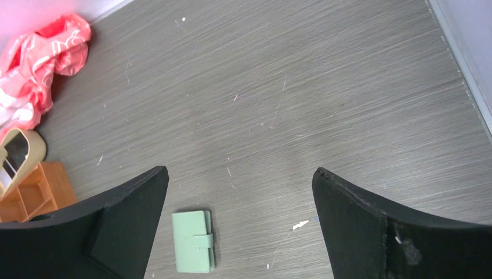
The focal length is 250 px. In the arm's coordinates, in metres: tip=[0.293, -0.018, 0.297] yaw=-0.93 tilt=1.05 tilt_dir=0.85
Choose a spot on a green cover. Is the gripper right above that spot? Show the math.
Green cover: at (192, 223)
Going straight down, the gripper lands at: (298, 176)
Error right in the image ~ -0.185 m
Error up in the image ~ -0.082 m
Image right, in the arm's axes = (cos(yaw), sin(yaw)) = (cos(-0.93), sin(-0.93)) = (0.598, -0.802)
Image up, in the arm's axes = (-sin(yaw), cos(yaw)) = (0.802, 0.598)
Move = error right * image right + error up * image up = -0.185 * (0.598, -0.802) + (-0.082) * (0.802, 0.598) = (-0.176, 0.099) m
Target = tip + move = (0.293, -0.018) + (-0.176, 0.099) = (0.117, 0.081) m
Length of the move = sqrt((-0.176)**2 + 0.099**2) = 0.202 m
Lined up (within 0.02 m)? 0.202 >= 0.02, so no
